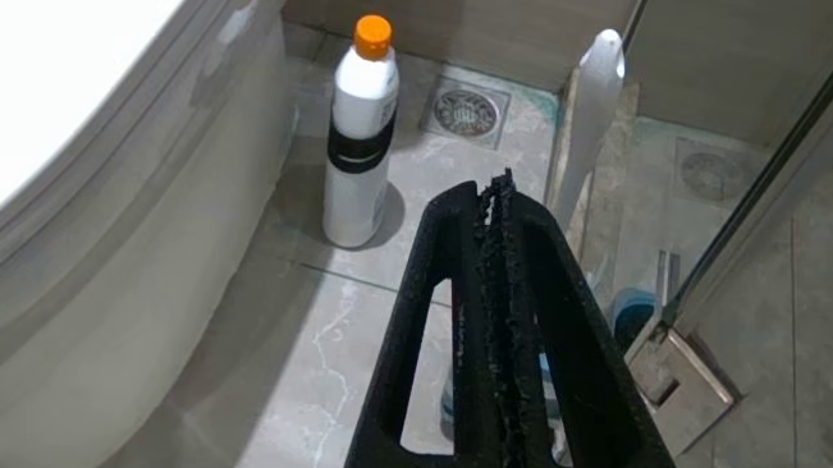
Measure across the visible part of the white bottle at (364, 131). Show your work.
Physical size ≈ 5.6 cm
Edges: (330, 128), (391, 134)
Size in the image = √((391 - 330)² + (134 - 128)²) = 61 px
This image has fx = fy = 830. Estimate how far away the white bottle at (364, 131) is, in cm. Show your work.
Depth = focal length · physical size / size in the image = 830 · 5.6 / 61 = 76.2 cm
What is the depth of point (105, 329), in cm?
64.8
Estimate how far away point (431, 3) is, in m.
1.021
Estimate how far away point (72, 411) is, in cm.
66.1
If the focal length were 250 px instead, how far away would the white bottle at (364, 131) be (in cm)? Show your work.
Depth = focal length · physical size / size in the image = 250 · 5.6 / 61 = 23.0 cm
